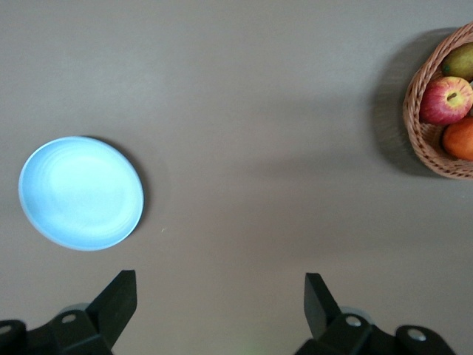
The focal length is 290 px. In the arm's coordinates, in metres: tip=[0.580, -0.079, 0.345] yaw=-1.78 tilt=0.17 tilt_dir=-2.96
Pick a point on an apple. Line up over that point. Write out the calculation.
Apple: at (445, 100)
Spot straight below the gripper: (219, 167)
Offset right in the picture ≈ 0.338 m
Offset up in the picture ≈ 0.109 m
Picture right, in the arm's axes = (cos(yaw), sin(yaw)) = (cos(-1.78), sin(-1.78)) = (-0.208, -0.978)
Picture up, in the arm's axes = (-sin(yaw), cos(yaw)) = (0.978, -0.208)
Move = offset right × picture right + offset up × picture up = 0.338 × (-0.208, -0.978) + 0.109 × (0.978, -0.208) = (0.036, -0.353) m
New position = tip + move = (0.580, -0.079) + (0.036, -0.353) = (0.616, -0.432) m
Distance to move = √(0.036² + (-0.353)²) = 0.355 m
Already lined up (within 0.02 m)? 0.355 ≥ 0.02, so no
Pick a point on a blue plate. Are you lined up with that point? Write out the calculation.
Blue plate: at (82, 192)
Spot straight below the gripper: (219, 167)
Offset right in the picture ≈ -0.240 m
Offset up in the picture ≈ -0.037 m
Picture right, in the arm's axes = (cos(yaw), sin(yaw)) = (cos(-1.78), sin(-1.78)) = (-0.208, -0.978)
Picture up, in the arm's axes = (-sin(yaw), cos(yaw)) = (0.978, -0.208)
Move = offset right × picture right + offset up × picture up = -0.240 × (-0.208, -0.978) + (-0.037) × (0.978, -0.208) = (0.014, 0.242) m
New position = tip + move = (0.580, -0.079) + (0.014, 0.242) = (0.594, 0.163) m
Distance to move = √(0.014² + 0.242²) = 0.242 m
Lined up (within 0.02 m)? 0.242 ≥ 0.02, so no
